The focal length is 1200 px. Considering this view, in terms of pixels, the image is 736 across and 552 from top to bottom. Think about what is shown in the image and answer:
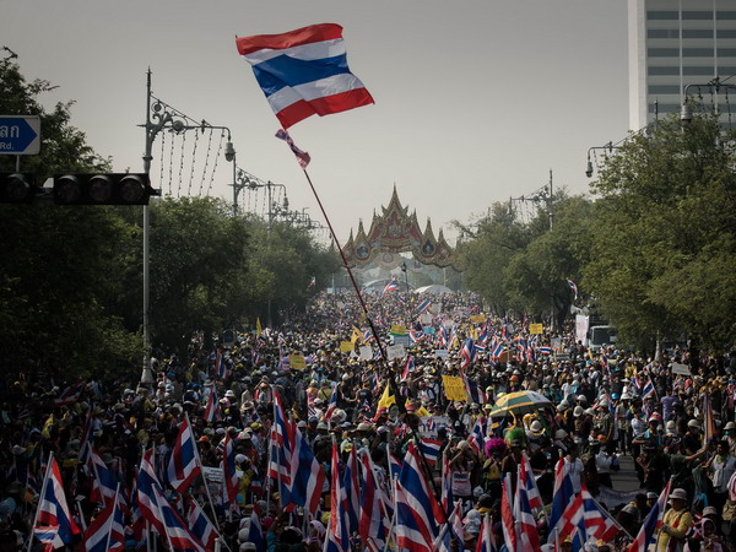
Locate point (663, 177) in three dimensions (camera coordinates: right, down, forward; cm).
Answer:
(881, -295, 3572)

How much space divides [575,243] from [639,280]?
987 cm

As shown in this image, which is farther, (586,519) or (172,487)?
(172,487)

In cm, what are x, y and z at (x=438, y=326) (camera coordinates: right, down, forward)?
(323, 233, 5469)

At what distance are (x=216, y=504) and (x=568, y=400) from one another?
11663 millimetres

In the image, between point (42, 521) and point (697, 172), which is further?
point (697, 172)

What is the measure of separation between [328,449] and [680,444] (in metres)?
4.61

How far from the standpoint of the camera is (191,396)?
82.3 feet

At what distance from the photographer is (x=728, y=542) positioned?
531 inches

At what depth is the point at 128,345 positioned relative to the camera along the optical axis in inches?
1092

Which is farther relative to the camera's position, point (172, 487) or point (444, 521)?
point (172, 487)

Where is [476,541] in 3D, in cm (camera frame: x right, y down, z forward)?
(108, 264, 1191)

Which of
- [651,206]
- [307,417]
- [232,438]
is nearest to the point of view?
[232,438]

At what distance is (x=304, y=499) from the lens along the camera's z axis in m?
13.2

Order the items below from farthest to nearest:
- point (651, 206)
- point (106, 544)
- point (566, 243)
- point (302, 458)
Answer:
point (566, 243)
point (651, 206)
point (302, 458)
point (106, 544)

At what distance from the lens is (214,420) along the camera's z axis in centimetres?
1997

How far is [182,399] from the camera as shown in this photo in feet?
86.7

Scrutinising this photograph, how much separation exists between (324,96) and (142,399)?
10888 millimetres

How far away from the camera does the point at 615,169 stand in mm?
37125

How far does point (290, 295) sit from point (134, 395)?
5139 cm

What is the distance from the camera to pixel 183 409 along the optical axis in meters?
20.0

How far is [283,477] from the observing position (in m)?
13.5

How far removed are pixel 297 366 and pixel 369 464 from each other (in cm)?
1794
